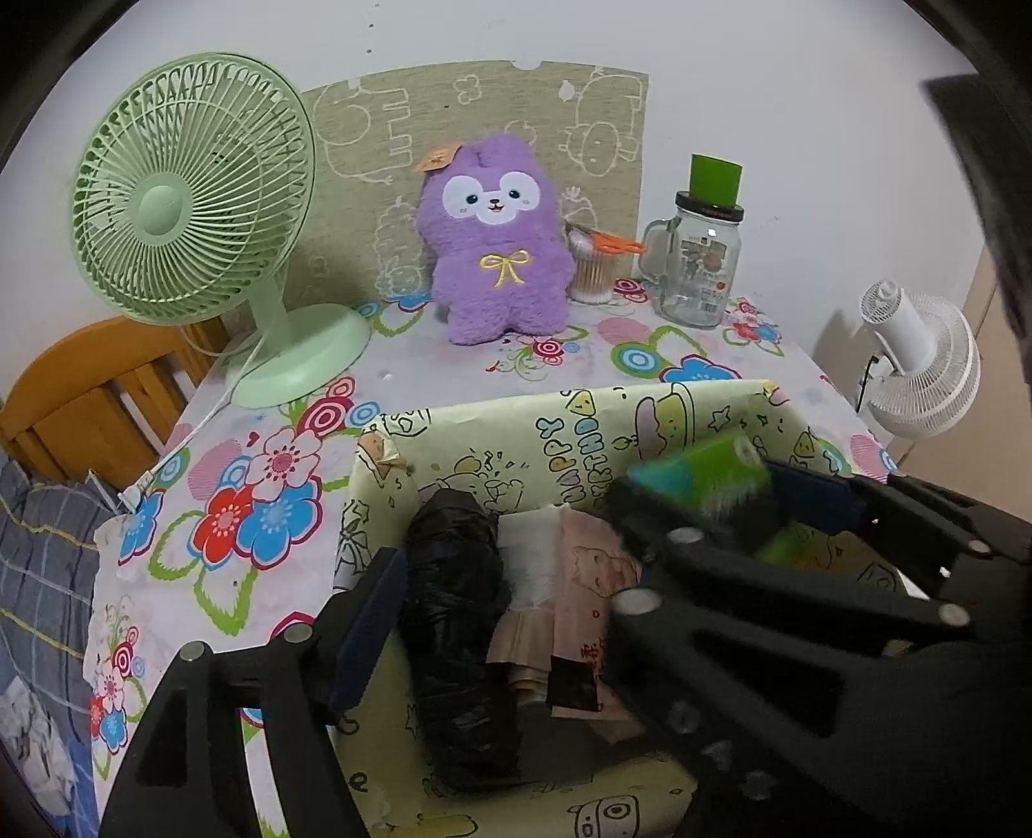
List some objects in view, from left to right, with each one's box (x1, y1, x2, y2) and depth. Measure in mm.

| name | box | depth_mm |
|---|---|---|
| black plastic bag roll | [399, 489, 520, 791] | 136 |
| purple plush toy | [416, 134, 574, 345] | 310 |
| cotton swab container | [567, 225, 619, 305] | 403 |
| glass mason jar | [639, 191, 744, 328] | 335 |

